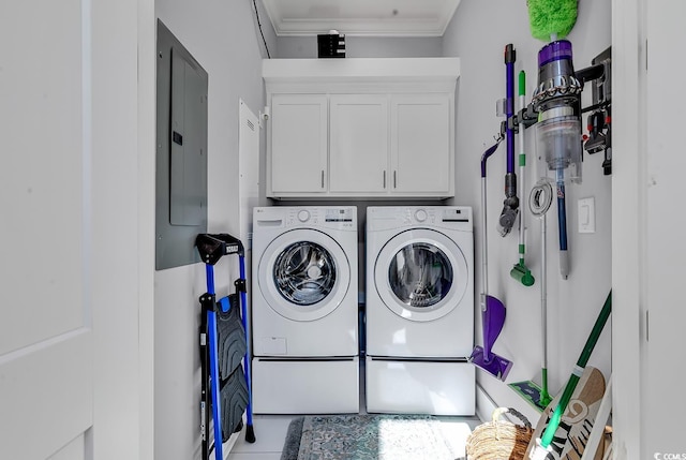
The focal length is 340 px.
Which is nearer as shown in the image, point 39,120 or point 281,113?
point 39,120

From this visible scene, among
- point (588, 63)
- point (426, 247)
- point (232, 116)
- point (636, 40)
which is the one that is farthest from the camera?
point (426, 247)

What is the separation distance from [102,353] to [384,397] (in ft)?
6.00

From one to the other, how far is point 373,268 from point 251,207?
88 centimetres

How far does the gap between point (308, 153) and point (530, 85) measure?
1563 millimetres

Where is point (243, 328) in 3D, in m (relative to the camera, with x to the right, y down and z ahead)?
(-0.49, 0.49, 1.68)

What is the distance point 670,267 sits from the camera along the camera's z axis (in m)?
0.70

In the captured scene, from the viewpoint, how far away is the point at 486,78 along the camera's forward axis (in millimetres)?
2031

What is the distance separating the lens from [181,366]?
1.24 metres

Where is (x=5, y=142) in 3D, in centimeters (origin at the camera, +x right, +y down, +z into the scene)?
(-40, -10, 40)

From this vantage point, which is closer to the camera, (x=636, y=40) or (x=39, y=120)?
(x=39, y=120)

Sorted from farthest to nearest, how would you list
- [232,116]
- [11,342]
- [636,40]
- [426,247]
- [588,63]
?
[426,247]
[232,116]
[588,63]
[636,40]
[11,342]

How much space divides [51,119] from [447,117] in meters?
2.57

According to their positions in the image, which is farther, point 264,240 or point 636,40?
point 264,240

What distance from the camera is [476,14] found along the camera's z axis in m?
2.16

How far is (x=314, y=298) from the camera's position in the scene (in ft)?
6.92

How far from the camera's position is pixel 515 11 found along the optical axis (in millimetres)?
1684

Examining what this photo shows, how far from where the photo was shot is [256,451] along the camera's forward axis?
5.77 ft

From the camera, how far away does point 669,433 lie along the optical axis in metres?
0.71

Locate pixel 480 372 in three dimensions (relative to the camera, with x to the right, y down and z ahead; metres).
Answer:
(0.86, 0.89, 2.12)

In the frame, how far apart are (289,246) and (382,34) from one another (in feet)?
6.94

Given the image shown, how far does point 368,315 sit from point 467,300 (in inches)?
24.2

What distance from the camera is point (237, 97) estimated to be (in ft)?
6.22
